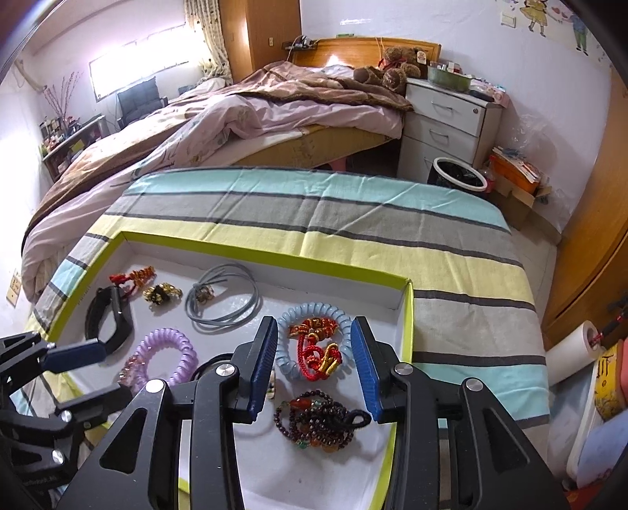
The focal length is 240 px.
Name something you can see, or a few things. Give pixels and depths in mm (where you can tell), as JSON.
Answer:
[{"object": "light blue spiral tie", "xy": [314, 314]}, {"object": "dark bead bracelet", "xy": [322, 420]}, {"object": "red cord charm", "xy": [318, 345]}, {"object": "purple spiral hair tie", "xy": [165, 353]}, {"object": "bed", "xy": [255, 118], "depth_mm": 681}, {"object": "striped cloth", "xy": [353, 220], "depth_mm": 226}]

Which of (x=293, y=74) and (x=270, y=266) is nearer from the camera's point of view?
(x=270, y=266)

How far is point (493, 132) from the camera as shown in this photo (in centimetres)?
80.2

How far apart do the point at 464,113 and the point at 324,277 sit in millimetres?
1028

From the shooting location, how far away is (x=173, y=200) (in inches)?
10.99

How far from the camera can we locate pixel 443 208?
23.2cm

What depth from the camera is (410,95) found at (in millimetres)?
839

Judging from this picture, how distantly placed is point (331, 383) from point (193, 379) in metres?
0.088

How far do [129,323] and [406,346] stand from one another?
20.3cm

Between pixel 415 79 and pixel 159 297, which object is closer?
pixel 159 297

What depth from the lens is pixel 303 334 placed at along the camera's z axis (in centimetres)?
14.7

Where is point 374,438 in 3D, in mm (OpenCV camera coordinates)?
(34, 97, 105)

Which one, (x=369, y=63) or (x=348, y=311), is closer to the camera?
(x=348, y=311)

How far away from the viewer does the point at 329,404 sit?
4.18 inches

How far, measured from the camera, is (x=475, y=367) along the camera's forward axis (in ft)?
0.410

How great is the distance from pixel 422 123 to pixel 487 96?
0.359 metres

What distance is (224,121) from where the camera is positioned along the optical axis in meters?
0.595

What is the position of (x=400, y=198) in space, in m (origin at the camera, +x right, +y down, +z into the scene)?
(0.097, -0.071, 0.246)
